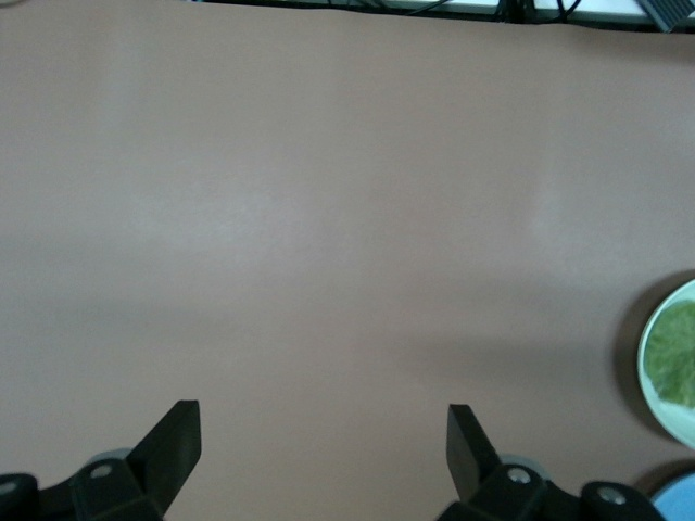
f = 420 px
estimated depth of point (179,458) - 13.3 centimeters
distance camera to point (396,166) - 47.8 centimeters
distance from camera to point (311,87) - 48.2 centimeters
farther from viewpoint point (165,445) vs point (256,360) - Point (256,360)
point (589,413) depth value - 47.0 centimeters
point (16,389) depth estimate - 51.3 centimeters
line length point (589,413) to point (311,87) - 48.6 centimeters
